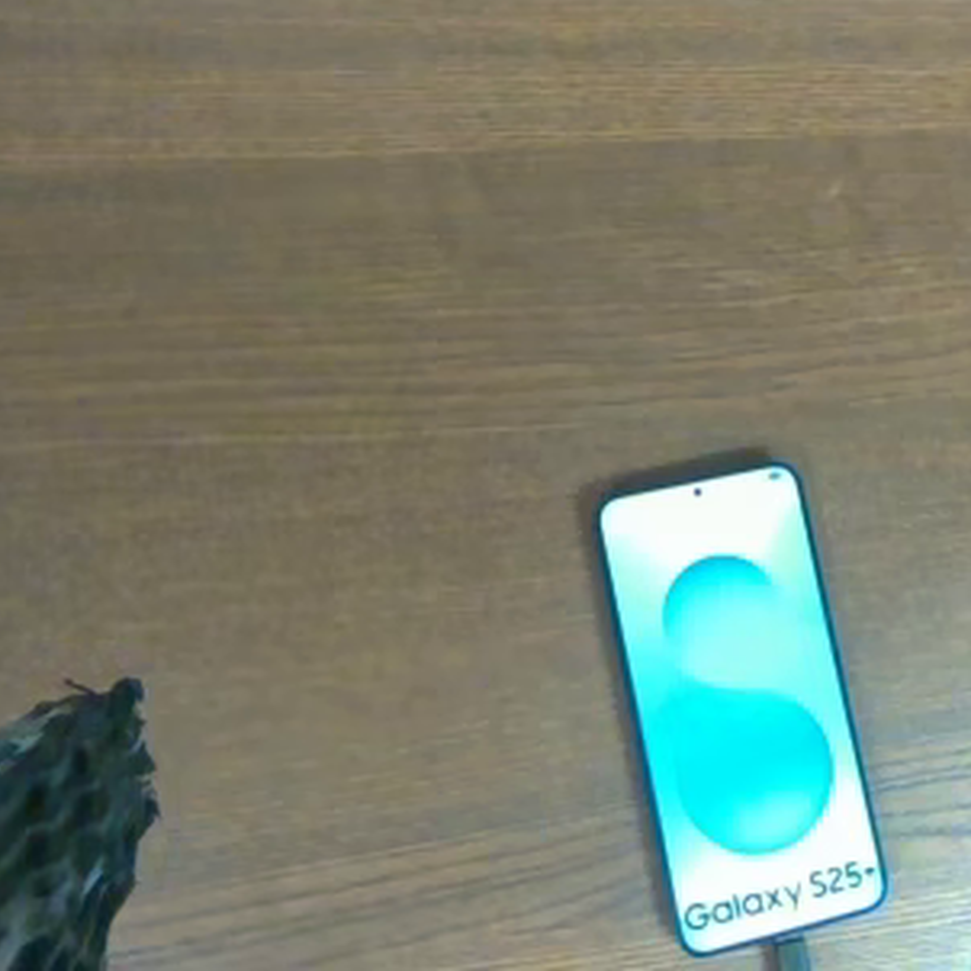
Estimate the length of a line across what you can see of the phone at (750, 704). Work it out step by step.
Real size: about 7.5 cm
Edges: (636, 728), (844, 686)
Apparent size = sqrt((844 - 636)^2 + (728 - 686)^2) = 212 px
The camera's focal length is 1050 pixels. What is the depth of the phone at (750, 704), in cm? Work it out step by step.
Depth = focal length * real size / apparent size = 1050 * 7.5 / 212 = 37.1 cm
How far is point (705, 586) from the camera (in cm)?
36.7
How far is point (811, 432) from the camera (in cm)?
39.1
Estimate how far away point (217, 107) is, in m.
0.375
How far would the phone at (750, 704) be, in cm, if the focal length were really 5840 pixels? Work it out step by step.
Depth = focal length * real size / apparent size = 5840 * 7.5 / 212 = 206.6 cm
